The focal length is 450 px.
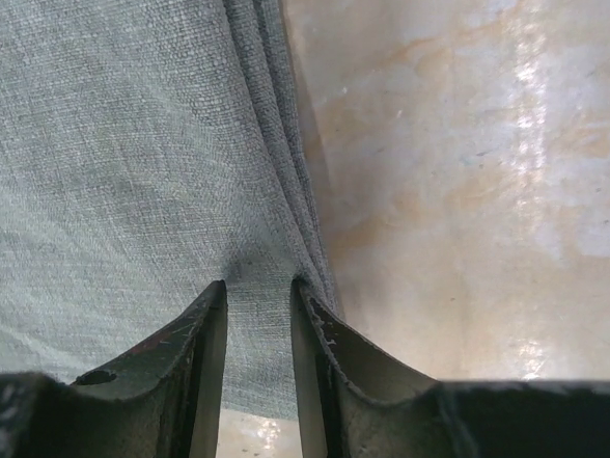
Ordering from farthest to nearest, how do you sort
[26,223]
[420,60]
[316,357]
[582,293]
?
[26,223]
[582,293]
[420,60]
[316,357]

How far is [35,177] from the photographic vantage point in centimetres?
14.8

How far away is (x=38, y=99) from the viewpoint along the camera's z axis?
5.33 inches

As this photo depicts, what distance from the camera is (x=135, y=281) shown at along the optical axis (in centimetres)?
16.1

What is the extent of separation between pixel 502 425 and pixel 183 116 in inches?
4.57

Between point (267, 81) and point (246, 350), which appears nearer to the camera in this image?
point (267, 81)

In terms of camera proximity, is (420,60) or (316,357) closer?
(316,357)

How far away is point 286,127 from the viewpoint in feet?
0.415

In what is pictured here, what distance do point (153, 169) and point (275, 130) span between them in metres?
0.043

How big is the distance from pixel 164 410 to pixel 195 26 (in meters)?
0.096

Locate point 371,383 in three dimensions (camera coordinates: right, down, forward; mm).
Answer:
(10, 24, 71)

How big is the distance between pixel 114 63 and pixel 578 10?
0.385 feet

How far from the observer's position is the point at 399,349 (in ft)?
0.516

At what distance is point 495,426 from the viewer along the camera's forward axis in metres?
0.032

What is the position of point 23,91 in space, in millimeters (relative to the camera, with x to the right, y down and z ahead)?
(-90, -44, 135)

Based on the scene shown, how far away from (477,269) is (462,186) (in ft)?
0.090

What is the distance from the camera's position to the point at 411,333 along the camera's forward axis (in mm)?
153

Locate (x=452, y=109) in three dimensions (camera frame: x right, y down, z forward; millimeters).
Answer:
(37, -30, 117)

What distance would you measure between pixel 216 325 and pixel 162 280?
2.18 inches

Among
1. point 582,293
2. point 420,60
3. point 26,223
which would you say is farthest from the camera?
point 26,223

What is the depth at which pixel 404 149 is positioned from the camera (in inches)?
4.89

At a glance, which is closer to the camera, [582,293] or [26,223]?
[582,293]

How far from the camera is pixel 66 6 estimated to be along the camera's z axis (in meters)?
0.120
